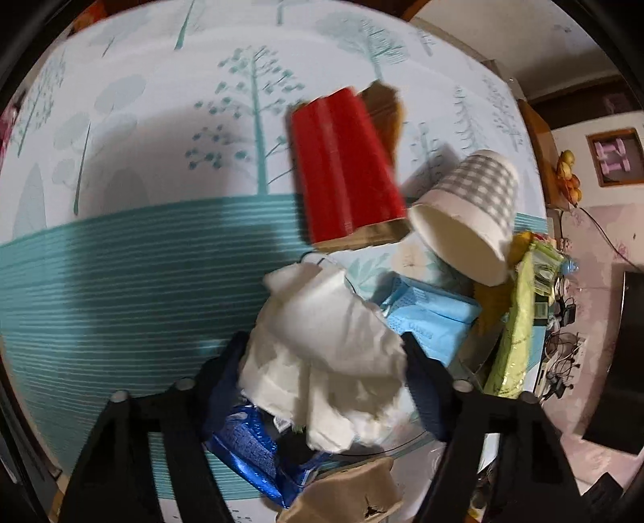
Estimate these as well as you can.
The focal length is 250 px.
How much more distant from the viewpoint is the point at x=511, y=240 than the crumpled white tissue seen at x=322, y=342, in centimeters? 4.3
How much more distant from the viewpoint is the point at x=489, y=100 than the point at x=136, y=268, in centimeters? 9.8
How much more distant from the viewpoint is the point at x=412, y=127 than the point at x=280, y=476, in centimeters? 5.8
How much more distant from the viewpoint is the point at x=426, y=111 than the point at x=337, y=196, in centimeters? 5.5
If you stretched a string from the crumpled white tissue seen at x=322, y=342 straight to the point at x=426, y=111, how long would it be, in centimeters? 20.3
Measure how far the point at x=337, y=196 and the point at x=280, y=476 are from each other. Report lengths in centimeters. 15.3
